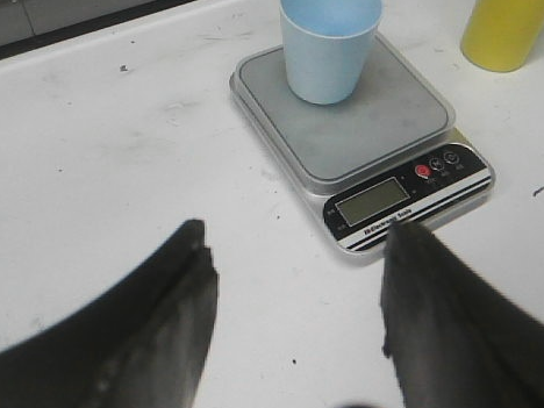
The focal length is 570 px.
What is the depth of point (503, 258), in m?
0.421
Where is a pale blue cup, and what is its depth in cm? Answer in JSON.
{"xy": [330, 9], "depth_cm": 44.1}
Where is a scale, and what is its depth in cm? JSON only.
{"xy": [377, 158], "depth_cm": 42.8}
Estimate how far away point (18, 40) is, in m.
0.523
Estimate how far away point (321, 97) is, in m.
0.444
